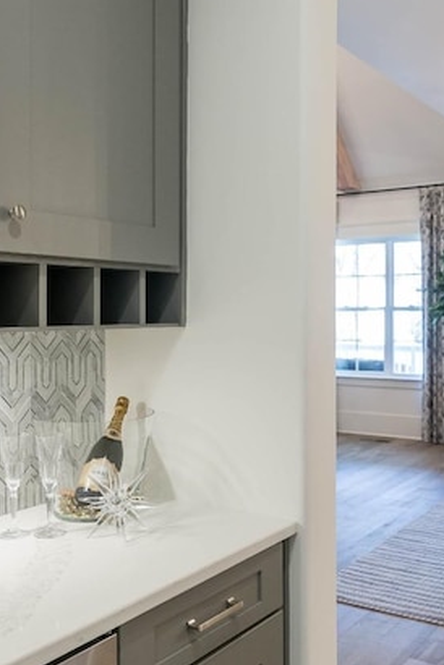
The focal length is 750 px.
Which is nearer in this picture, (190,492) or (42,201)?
(42,201)

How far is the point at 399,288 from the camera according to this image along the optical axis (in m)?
7.72

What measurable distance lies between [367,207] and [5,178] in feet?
22.1

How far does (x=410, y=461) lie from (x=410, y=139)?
10.2ft

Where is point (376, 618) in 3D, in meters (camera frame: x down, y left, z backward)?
(1.30, -0.72, -3.48)

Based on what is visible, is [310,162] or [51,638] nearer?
[51,638]

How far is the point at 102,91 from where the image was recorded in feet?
5.61

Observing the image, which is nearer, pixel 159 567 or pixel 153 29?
pixel 159 567

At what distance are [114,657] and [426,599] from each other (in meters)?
2.71

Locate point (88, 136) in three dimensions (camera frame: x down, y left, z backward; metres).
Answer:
(-0.44, 0.29, -1.67)

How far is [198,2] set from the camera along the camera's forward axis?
1.96 m

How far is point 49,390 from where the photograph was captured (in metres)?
2.03

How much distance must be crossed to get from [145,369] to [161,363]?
0.23ft

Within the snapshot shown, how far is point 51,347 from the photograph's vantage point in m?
2.04

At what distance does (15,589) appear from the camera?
1.43 meters

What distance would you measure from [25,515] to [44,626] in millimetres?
699

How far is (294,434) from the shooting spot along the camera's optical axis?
182 cm

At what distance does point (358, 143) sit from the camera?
756 centimetres

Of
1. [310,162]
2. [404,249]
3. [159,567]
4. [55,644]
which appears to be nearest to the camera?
[55,644]

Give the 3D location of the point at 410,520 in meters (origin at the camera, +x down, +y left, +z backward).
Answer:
(1.23, -1.25, -4.94)

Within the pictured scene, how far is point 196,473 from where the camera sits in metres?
2.00

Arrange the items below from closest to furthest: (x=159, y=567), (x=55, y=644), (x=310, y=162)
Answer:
(x=55, y=644)
(x=159, y=567)
(x=310, y=162)

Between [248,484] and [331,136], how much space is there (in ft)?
2.97
